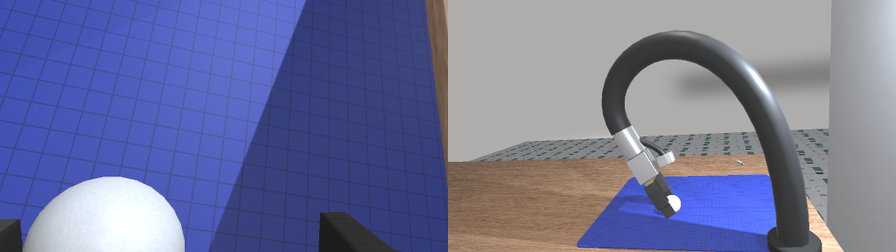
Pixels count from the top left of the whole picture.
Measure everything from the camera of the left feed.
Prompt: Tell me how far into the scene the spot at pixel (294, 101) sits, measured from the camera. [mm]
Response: About 149 millimeters.

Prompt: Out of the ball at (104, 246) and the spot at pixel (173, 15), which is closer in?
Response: the ball at (104, 246)

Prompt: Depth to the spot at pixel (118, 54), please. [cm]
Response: That's 13.8 centimeters.

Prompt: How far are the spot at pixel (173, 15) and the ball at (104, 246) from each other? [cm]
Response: 10.9 centimeters or so.

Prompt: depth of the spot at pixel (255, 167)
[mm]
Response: Looks like 134 millimeters.

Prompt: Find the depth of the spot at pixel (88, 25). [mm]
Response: 140 millimeters from the camera.

